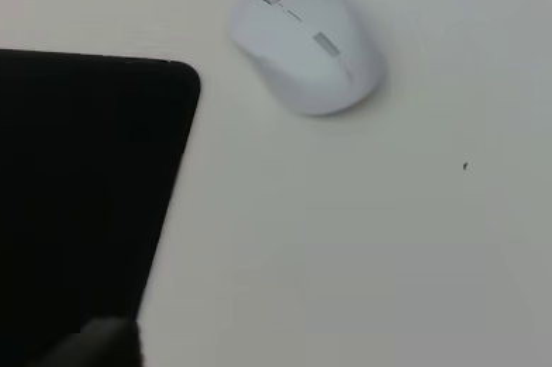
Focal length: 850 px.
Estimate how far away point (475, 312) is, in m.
0.390
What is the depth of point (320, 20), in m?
0.443
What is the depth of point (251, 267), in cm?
40.6
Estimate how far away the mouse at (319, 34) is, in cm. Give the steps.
Physical size ≈ 5.9 cm
Endpoints: (261, 77), (351, 11)
Size in the image = √((351 − 261)² + (77 − 11)²) = 112 px
Depth = focal length × physical size / size in the image = 850 × 5.9 / 112 = 44.8 cm
